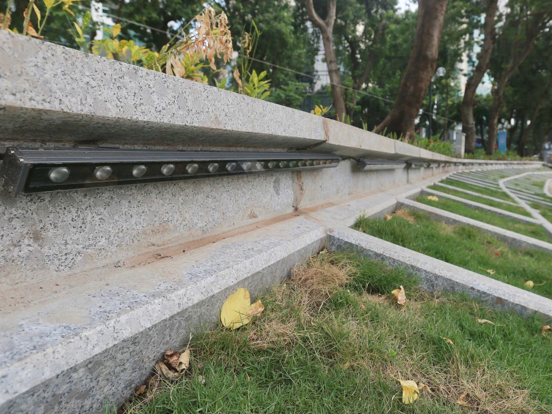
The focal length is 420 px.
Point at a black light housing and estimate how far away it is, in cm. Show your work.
Position in the image: (138, 167)
Edge pixels: (1, 172), (340, 159)
Size in the image = √((340 − 1)² + (172 − 159)²) = 339 px
Real size ≈ 60.1 cm
Depth = focal length × real size ÷ size in the image = 420 × 60.1 ÷ 339 = 74.5 cm
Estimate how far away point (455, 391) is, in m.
0.808
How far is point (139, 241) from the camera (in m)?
0.864
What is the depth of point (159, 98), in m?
0.794
